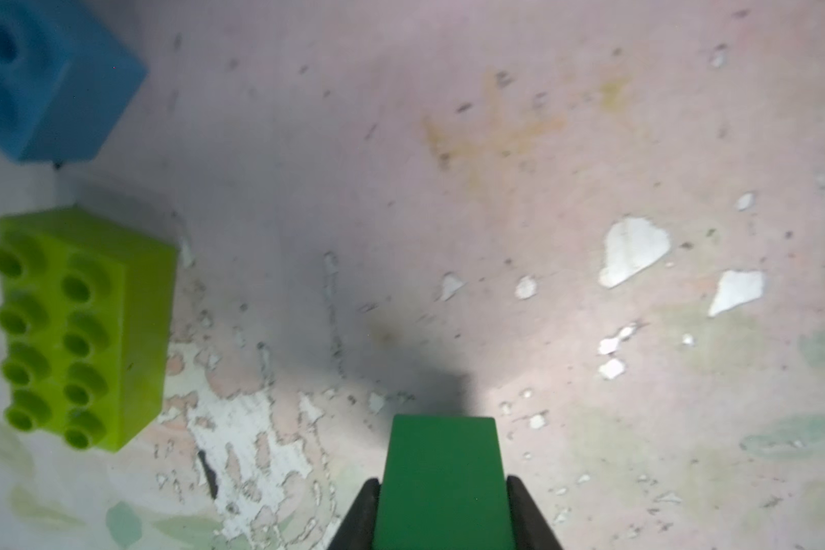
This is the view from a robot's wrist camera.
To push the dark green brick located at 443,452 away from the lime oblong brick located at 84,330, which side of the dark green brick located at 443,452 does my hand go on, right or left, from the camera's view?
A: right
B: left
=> B: left
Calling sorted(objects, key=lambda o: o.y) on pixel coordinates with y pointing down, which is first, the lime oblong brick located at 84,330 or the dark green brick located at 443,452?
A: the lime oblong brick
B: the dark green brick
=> A: the lime oblong brick
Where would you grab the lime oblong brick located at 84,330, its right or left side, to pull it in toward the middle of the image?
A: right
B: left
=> A: right
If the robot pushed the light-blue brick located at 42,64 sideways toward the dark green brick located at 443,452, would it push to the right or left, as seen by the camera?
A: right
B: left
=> A: right
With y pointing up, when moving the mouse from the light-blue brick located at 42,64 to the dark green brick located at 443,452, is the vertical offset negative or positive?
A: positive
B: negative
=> B: negative
